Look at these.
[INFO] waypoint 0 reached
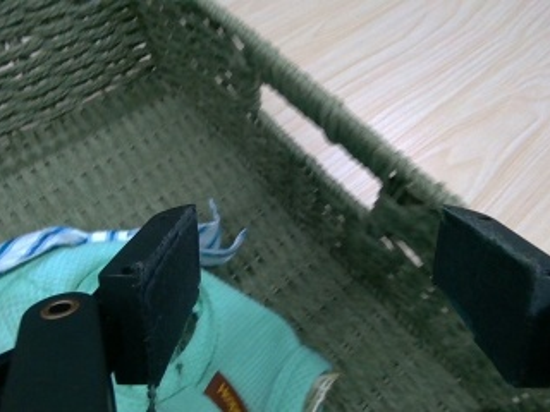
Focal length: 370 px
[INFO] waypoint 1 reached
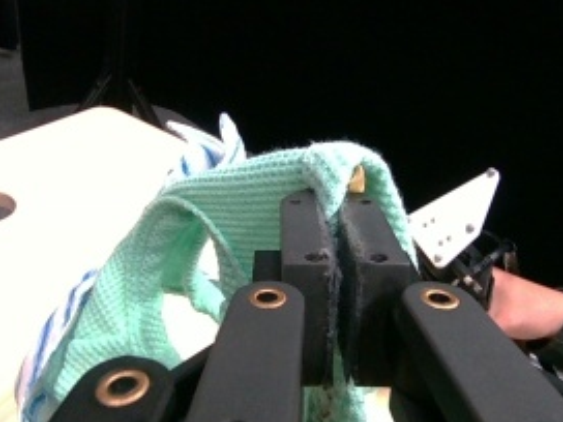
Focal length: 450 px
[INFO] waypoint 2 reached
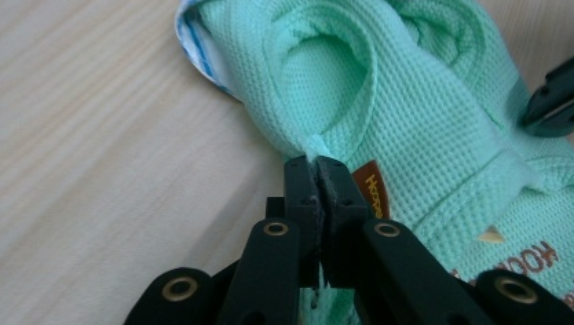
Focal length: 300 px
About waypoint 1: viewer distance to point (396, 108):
1.247 m
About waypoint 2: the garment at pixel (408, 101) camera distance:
0.098 m
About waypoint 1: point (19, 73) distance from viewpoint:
2.021 m
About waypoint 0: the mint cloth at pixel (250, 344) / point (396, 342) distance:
0.084 m
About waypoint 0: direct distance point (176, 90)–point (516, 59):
0.299 m
